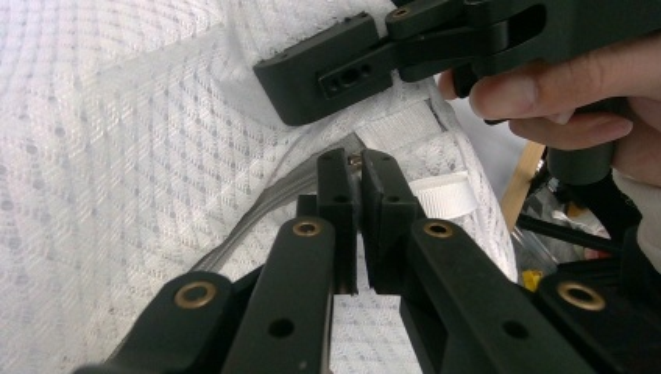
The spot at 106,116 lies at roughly 119 mm from the camera.
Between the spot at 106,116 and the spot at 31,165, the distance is 27 mm.
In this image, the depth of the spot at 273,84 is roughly 108 mm.
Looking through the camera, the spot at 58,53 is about 121 mm away.
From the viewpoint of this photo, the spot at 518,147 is 267 mm away.
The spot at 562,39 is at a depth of 90 mm.
